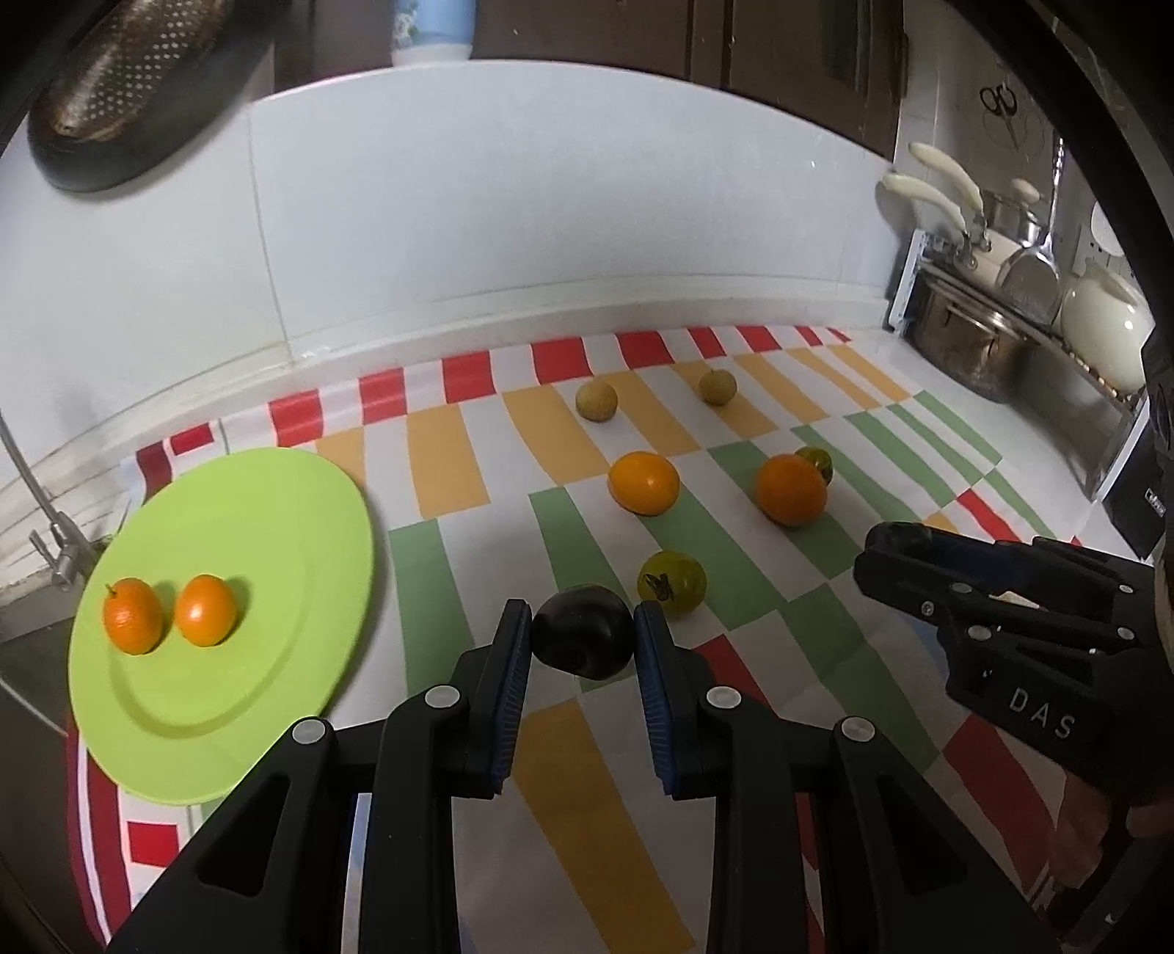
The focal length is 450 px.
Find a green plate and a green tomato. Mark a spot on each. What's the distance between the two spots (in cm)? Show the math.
Green plate: at (226, 693), depth ≈ 14.0 cm
Green tomato: at (670, 577), depth ≈ 17.9 cm
Difference in the image plane ≈ 20.2 cm
Depth difference = 17.9 − 14.0 = 3.9 cm
Straight-line distance = √(difference in the image plane² + depth difference²) = √(20.2² + 3.9²) = 20.6 cm
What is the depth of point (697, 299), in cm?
37.6
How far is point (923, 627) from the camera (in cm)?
18.1
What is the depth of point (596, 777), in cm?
14.0
